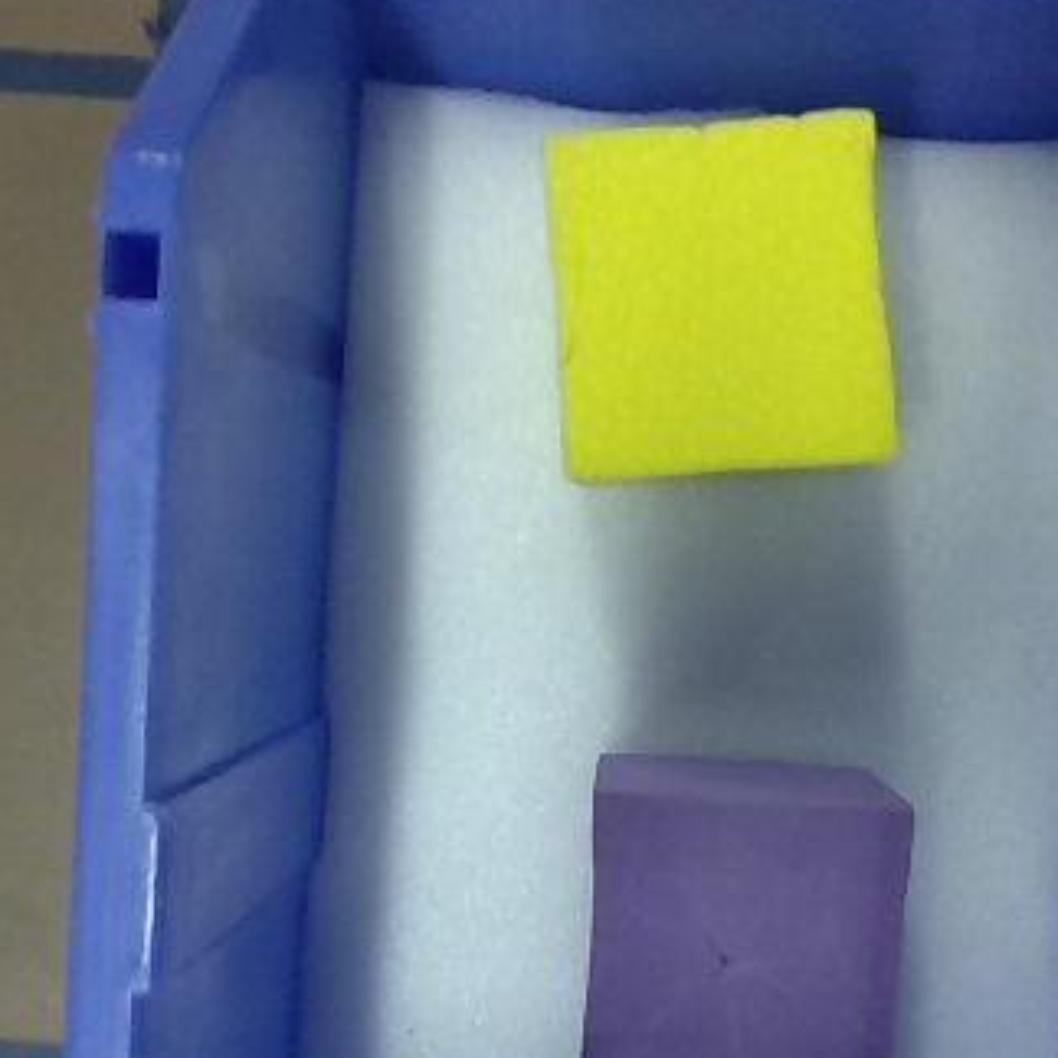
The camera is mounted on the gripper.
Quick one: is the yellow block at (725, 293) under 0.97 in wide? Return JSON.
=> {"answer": false}
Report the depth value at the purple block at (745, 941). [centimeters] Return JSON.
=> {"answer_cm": 27.5}
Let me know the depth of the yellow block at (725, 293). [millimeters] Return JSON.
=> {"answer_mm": 266}
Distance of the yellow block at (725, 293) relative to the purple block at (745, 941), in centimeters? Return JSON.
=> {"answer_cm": 11.6}
